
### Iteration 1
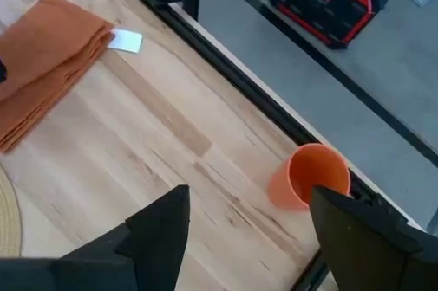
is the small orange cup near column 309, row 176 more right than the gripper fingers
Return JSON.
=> {"value": true}

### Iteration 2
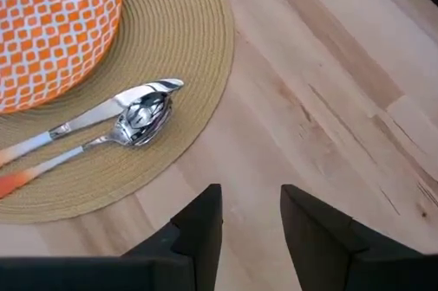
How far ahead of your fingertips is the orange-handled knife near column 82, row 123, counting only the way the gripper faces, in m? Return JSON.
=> {"value_m": 0.155}
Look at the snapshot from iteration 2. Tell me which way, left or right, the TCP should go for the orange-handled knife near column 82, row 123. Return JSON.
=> {"value": "left"}
